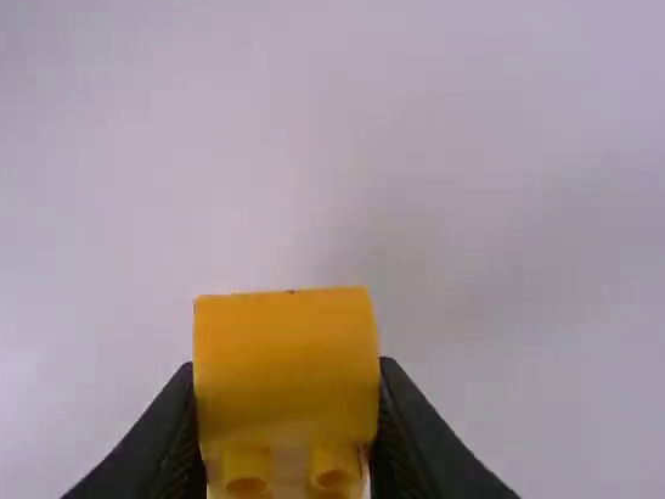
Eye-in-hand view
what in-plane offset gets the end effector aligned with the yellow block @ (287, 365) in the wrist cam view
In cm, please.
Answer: Just 0.1 cm to the left and 1.5 cm up.
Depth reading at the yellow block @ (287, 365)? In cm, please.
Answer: About 7.9 cm.
